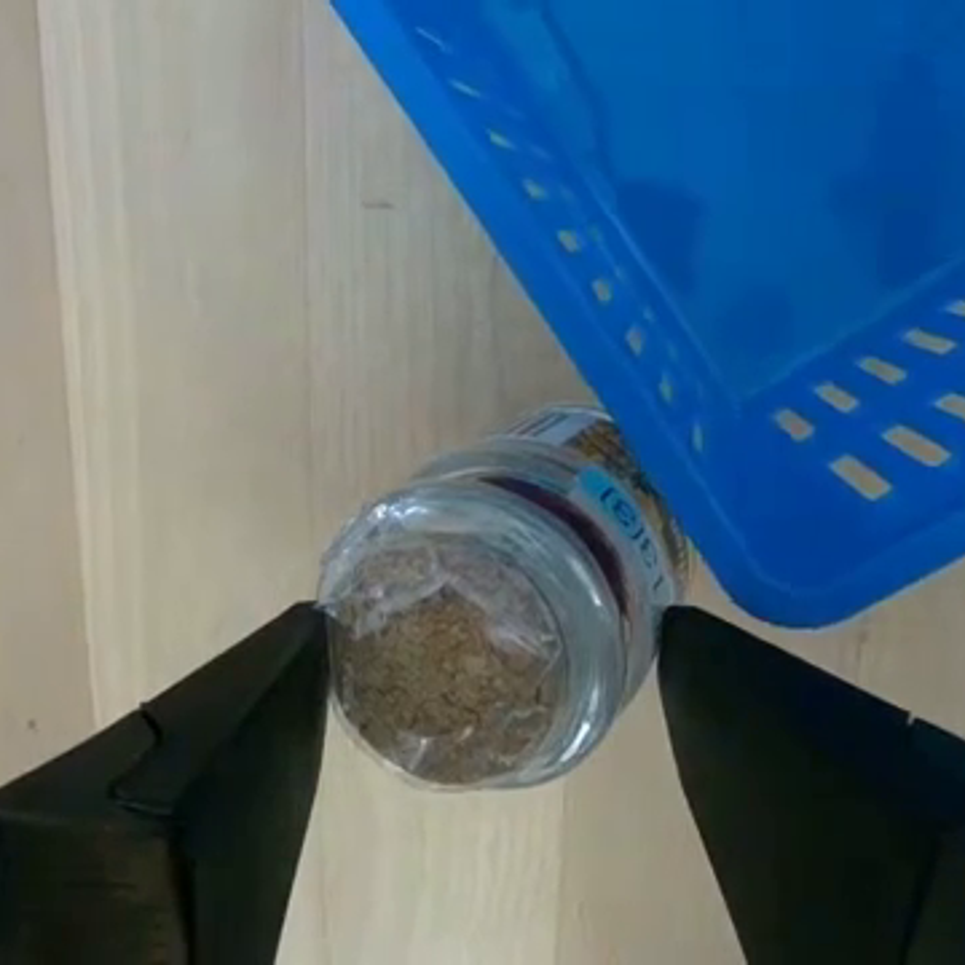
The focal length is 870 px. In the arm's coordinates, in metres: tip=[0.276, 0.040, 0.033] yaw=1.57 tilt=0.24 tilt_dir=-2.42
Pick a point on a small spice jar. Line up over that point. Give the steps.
Small spice jar: pixel (483, 631)
Where the gripper would land: (493, 642)
Gap right in the image ~ 0.000 m
Gap up in the image ~ 0.007 m
Image right, in the arm's axes = (cos(yaw), sin(yaw)) = (cos(1.57), sin(1.57)) = (0.001, 1.000)
Image up, in the arm's axes = (-sin(yaw), cos(yaw)) = (-1.000, 0.001)
Move = gap right * image right + gap up * image up = 0.000 * (0.001, 1.000) + 0.007 * (-1.000, 0.001) = (-0.007, 0.000) m
New position = tip + move = (0.276, 0.040) + (-0.007, 0.000) = (0.269, 0.040) m
Distance to move = sqrt((-0.007)**2 + 0.000**2) = 0.007 m
Lined up already (within 0.02 m)? 0.007 < 0.02, so yes
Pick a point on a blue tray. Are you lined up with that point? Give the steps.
Blue tray: pixel (942, 242)
Where the gripper would land: (493, 642)
Gap right in the image ~ 0.065 m
Gap up in the image ~ 0.053 m
Image right, in the arm's axes = (cos(yaw), sin(yaw)) = (cos(1.57), sin(1.57)) = (0.001, 1.000)
Image up, in the arm's axes = (-sin(yaw), cos(yaw)) = (-1.000, 0.001)
Move = gap right * image right + gap up * image up = 0.065 * (0.001, 1.000) + 0.053 * (-1.000, 0.001) = (-0.053, 0.065) m
New position = tip + move = (0.276, 0.040) + (-0.053, 0.065) = (0.223, 0.105) m
Distance to move = sqrt((-0.053)**2 + 0.065**2) = 0.084 m
Lined up (within 0.02 m)? 0.084 >= 0.02, so no
